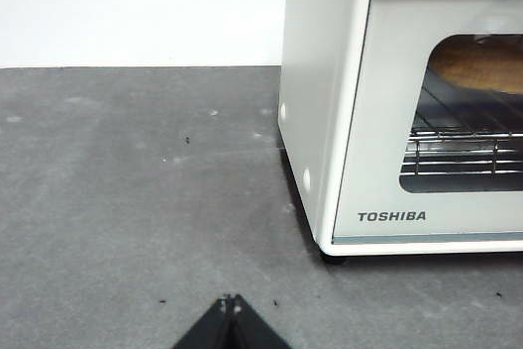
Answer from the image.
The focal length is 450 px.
Lining the jaws up with the oven seen at (408, 118) requires a translation of 9 cm right and 4 cm up.
In the gripper's forward direction, the gap from the tips to the oven seen at (408, 118) measures 13 cm.
